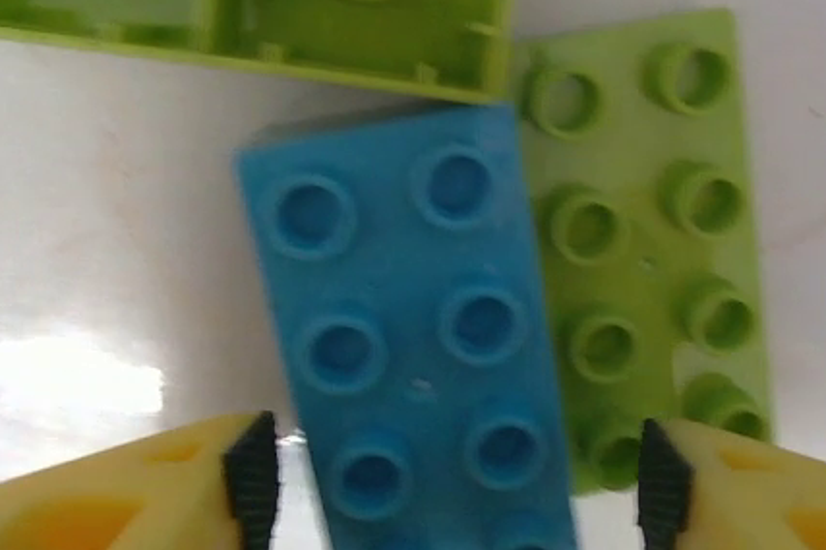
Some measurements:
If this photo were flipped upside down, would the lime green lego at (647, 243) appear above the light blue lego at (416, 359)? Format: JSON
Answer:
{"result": "no"}
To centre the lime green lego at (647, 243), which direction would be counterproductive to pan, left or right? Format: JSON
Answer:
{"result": "left"}
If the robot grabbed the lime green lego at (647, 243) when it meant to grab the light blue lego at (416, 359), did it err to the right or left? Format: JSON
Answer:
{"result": "right"}
